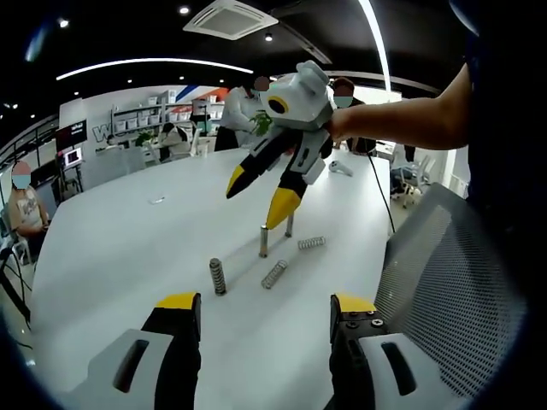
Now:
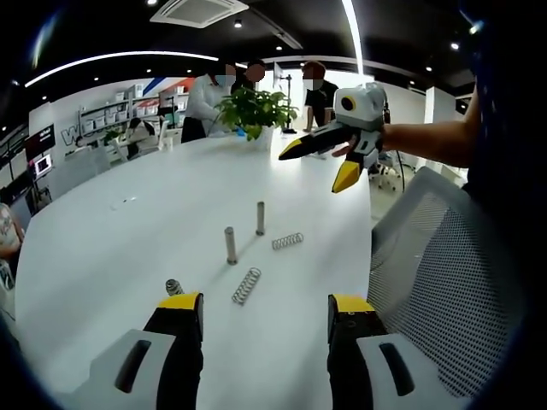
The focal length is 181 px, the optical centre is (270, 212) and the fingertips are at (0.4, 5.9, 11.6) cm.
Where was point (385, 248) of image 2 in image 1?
[397, 256]
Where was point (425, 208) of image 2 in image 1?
[434, 221]
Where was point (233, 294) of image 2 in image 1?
[262, 280]
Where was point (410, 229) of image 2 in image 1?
[421, 239]
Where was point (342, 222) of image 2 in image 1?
[361, 231]
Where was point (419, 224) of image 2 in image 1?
[429, 235]
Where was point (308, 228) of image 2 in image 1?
[330, 233]
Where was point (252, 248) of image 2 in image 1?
[281, 246]
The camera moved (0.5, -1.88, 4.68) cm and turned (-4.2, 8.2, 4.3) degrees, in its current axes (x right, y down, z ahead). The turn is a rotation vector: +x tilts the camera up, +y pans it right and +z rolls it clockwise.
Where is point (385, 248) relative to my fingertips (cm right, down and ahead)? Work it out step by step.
Same point in image 1: (397, 256)
Lens distortion: too large to triangulate
Depth ≈ 26.0 cm
Right of the camera ≈ 19.8 cm
Down from the camera ≈ 6.3 cm
From the fingertips = (right, down, depth) - fingertips = (19.8, 6.3, 26.0) - (0.4, 5.9, 11.6) = (19.4, 0.4, 14.4) cm
Between the fingers? no
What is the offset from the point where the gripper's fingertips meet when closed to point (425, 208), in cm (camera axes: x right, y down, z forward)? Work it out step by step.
Same point in image 1: (434, 221)
Lens distortion: too large to triangulate
Depth ≈ 20.9 cm
Right of the camera ≈ 24.6 cm
Down from the camera ≈ -0.5 cm
From the fingertips = (right, down, depth) - fingertips = (24.6, -0.5, 20.9) - (0.4, 5.9, 11.6) = (24.2, -6.4, 9.3) cm
Between the fingers? no
